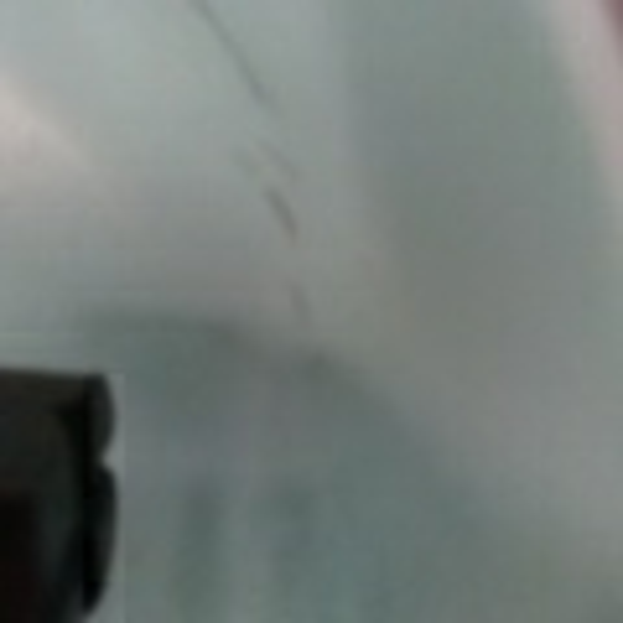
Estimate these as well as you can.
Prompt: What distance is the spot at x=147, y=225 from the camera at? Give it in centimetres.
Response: It's roughly 7.5 centimetres from the lens.

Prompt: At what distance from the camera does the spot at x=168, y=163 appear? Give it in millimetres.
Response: It's 73 millimetres away.

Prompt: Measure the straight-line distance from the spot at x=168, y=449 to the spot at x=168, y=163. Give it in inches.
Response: That's roughly 1.2 inches.

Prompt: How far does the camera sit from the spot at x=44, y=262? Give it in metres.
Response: Roughly 0.078 metres.

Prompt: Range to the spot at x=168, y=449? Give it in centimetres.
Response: The camera is 8.2 centimetres from the spot at x=168, y=449.

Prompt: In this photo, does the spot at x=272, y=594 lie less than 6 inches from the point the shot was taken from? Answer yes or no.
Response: Yes.

